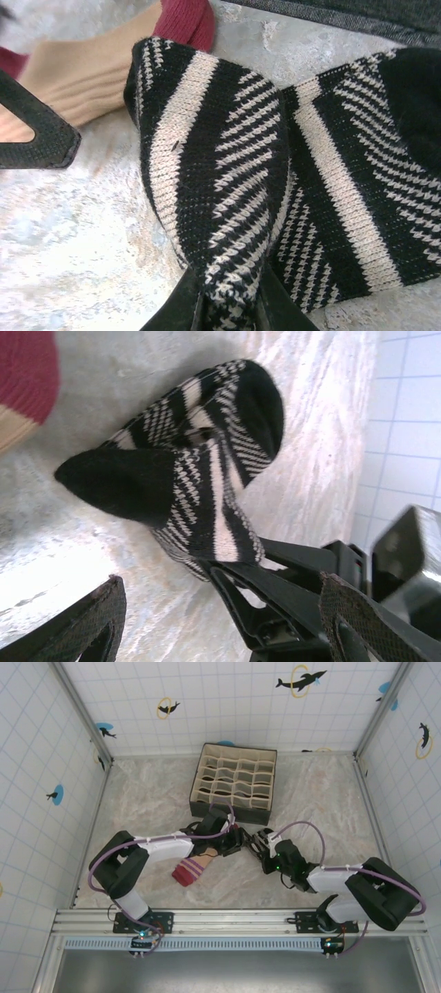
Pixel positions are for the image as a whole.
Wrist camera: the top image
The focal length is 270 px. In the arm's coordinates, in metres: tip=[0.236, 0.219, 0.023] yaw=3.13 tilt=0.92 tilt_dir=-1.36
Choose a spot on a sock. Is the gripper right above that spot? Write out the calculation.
Sock: at (220, 186)
Going straight down, the gripper lands at: (228, 264)
Offset right in the picture: about 0.007 m (measured parallel to the ground, though from here the point appears left of the landing spot)
Offset up in the picture: about 0.017 m
Picture right, in the arm's axes = (cos(yaw), sin(yaw)) = (cos(3.13), sin(3.13)) = (-1.000, 0.012)
Picture up, in the arm's axes = (-sin(yaw), cos(yaw)) = (-0.012, -1.000)
Move = offset right * picture right + offset up * picture up = 0.007 * (-1.000, 0.012) + 0.017 * (-0.012, -1.000) = (-0.007, -0.017) m
Target = tip + move = (0.236, 0.219) + (-0.007, -0.017) = (0.229, 0.202) m
Distance to move = sqrt((-0.007)^2 + (-0.017)^2) = 0.018 m
Lined up (within 0.02 m)? 0.018 < 0.02, so yes
